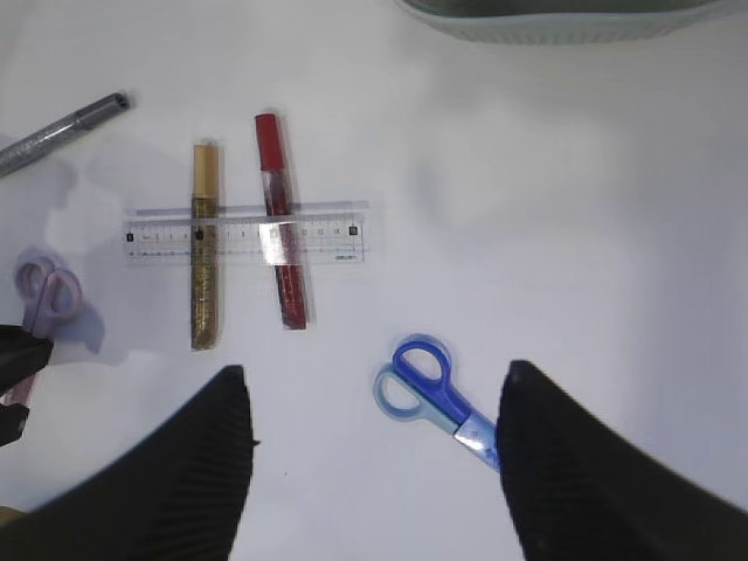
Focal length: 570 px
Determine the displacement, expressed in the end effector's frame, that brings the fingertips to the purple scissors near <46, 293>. left: 22.7 centimetres / down: 12.1 centimetres / forward: 27.3 centimetres
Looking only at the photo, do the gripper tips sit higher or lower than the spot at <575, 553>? higher
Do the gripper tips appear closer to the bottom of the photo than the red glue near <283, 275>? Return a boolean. true
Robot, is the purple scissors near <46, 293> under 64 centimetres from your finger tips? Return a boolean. true
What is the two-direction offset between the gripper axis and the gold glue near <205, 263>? left: 10.0 centimetres / down: 8.0 centimetres
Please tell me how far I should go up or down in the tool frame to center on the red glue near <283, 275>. down: 8.0 centimetres
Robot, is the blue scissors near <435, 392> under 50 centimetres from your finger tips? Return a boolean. true
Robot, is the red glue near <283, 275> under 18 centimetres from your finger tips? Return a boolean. false
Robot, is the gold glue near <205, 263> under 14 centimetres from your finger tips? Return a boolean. false
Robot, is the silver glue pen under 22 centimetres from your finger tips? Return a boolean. false
